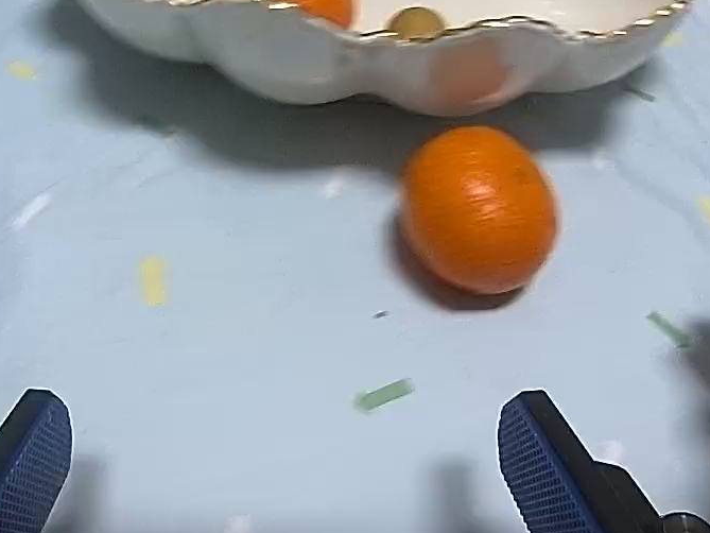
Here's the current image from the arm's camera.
### Ignore everything else; how wide is the orange seen at 478,215? A rough figure will do. Use a full sentence.
In reality, the orange seen at 478,215 is 4 cm wide.

### What's the camera depth reading for the orange seen at 478,215? A rough figure will do. Use a full sentence.
The orange seen at 478,215 sits 15 cm from the camera.

